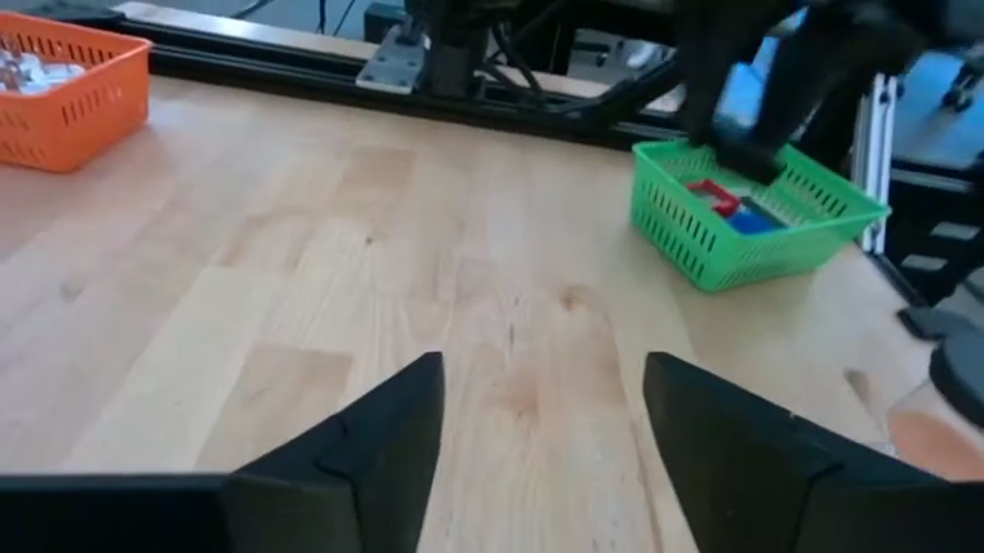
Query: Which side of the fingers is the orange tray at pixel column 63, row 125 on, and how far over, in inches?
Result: left: 10.7 in
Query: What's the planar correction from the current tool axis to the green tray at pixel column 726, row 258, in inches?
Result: right: 5.1 in, down: 1.4 in
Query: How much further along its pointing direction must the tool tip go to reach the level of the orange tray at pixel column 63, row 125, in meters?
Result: 0.215 m
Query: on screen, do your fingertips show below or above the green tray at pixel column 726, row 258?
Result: below
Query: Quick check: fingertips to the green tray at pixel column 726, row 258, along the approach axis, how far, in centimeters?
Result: 19.4 cm
